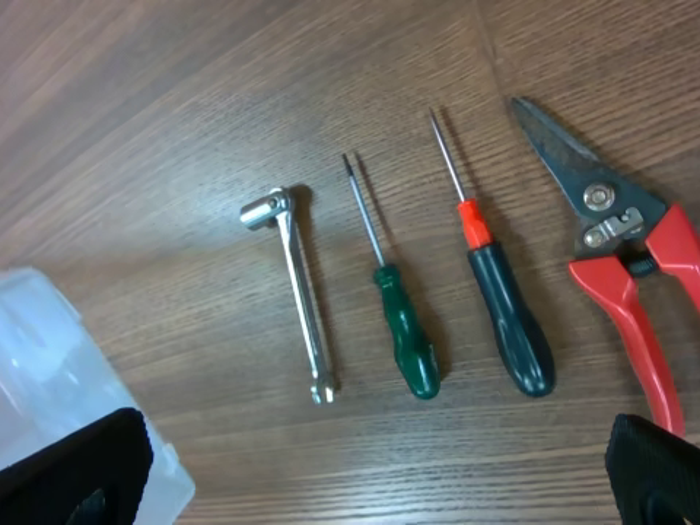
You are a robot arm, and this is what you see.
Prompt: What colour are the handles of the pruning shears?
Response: Red

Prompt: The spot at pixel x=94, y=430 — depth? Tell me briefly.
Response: Depth: 0.082 metres.

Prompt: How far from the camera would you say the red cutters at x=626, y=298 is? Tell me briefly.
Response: Estimated at 0.193 metres.

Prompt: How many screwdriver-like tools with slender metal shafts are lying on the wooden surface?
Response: Two

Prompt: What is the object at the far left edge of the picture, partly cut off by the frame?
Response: A translucent plastic container

